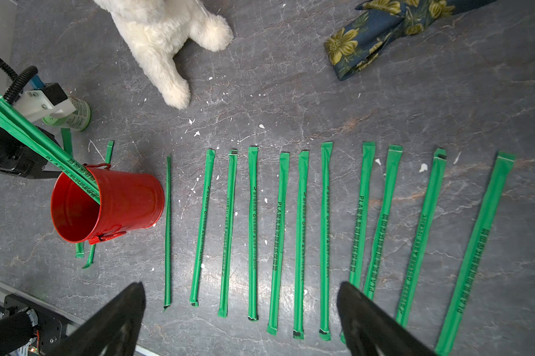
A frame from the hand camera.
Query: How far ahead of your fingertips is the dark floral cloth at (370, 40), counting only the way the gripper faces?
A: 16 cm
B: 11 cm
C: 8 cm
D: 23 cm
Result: D
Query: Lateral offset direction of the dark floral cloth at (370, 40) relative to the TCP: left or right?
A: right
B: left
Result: A
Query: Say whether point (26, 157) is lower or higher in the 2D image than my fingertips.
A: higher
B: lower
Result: A
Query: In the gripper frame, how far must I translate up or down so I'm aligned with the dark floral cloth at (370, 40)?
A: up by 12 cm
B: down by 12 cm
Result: A
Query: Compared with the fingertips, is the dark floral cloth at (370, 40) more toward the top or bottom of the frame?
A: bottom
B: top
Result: B
